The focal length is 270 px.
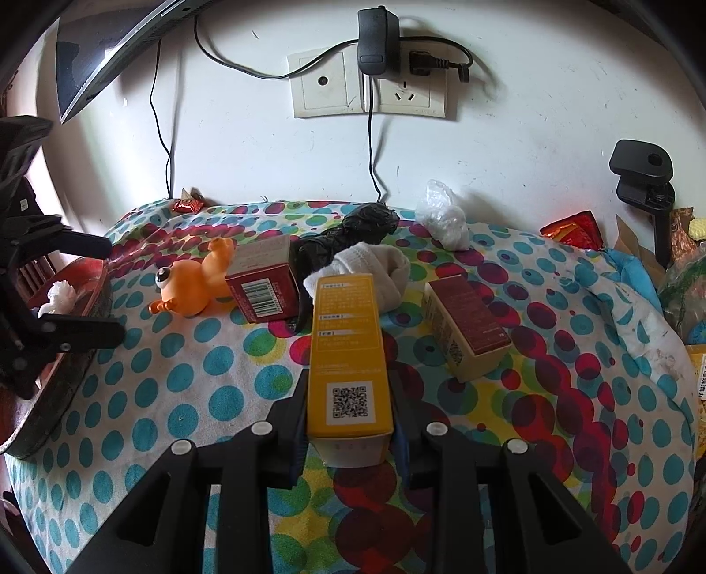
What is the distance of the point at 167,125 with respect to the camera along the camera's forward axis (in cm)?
29.5

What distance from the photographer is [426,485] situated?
0.211 ft

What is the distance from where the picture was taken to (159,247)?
0.30 m

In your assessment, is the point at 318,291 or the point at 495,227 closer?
the point at 318,291

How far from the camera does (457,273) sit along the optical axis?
0.712 ft

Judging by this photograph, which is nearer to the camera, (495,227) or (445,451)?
(445,451)

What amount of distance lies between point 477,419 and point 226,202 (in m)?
0.43

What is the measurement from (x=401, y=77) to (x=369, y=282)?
22.7 cm

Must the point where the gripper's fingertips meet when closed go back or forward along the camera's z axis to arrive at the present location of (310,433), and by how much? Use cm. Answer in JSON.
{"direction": "back", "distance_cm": 4.7}

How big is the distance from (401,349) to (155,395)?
175 mm

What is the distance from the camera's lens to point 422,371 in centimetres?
15.4

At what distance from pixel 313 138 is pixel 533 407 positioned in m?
0.34

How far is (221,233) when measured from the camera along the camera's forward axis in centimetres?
30.3

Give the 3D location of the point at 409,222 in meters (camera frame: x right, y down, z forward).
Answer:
(0.067, -0.090, 0.281)

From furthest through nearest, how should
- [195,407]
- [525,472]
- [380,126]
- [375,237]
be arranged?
[380,126] > [375,237] > [195,407] > [525,472]

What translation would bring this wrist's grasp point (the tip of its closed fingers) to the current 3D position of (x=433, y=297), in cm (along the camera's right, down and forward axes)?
(5.1, -4.1, 3.1)

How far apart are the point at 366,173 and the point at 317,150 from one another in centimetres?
6.6

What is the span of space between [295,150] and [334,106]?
0.262 feet

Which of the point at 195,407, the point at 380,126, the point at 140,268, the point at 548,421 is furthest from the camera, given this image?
the point at 140,268

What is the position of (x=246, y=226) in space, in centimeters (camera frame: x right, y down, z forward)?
(-12.5, -9.7, 30.9)

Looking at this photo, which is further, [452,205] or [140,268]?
[140,268]

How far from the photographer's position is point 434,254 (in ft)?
0.78

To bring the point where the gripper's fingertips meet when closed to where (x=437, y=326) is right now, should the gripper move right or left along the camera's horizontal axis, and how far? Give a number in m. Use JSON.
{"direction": "right", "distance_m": 0.055}

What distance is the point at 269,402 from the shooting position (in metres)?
0.15

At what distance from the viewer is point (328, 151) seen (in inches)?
11.19

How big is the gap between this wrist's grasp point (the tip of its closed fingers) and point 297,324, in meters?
0.07

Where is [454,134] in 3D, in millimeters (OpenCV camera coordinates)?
(111, -179, 227)
